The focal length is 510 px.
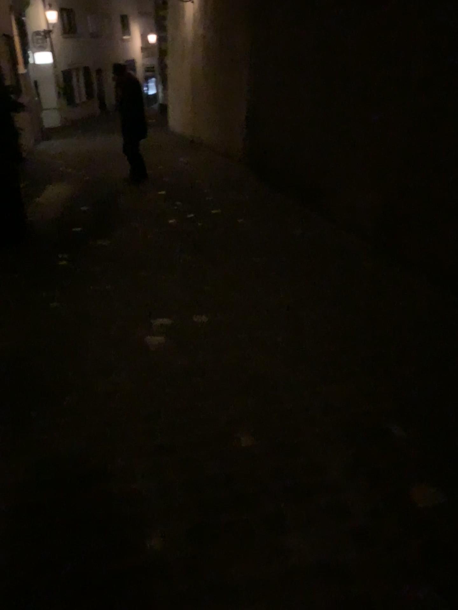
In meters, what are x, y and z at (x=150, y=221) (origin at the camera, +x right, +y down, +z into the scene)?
(-0.76, -0.75, 4.95)

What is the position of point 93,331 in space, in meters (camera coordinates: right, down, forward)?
(-0.78, 0.19, 2.92)

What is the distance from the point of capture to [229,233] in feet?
15.4

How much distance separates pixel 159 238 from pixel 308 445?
292 cm

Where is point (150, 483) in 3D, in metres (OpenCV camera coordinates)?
(-0.27, 0.65, 1.78)

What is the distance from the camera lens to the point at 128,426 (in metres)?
2.09

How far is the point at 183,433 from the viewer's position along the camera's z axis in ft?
6.73

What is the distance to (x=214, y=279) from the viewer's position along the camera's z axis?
3652 millimetres

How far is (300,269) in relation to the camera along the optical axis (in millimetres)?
3742

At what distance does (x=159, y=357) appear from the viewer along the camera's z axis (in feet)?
8.62

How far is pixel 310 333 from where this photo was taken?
2.82 meters

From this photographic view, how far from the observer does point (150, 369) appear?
252 centimetres

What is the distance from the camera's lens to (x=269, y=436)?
2.04 m

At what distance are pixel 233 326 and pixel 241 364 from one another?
0.43m
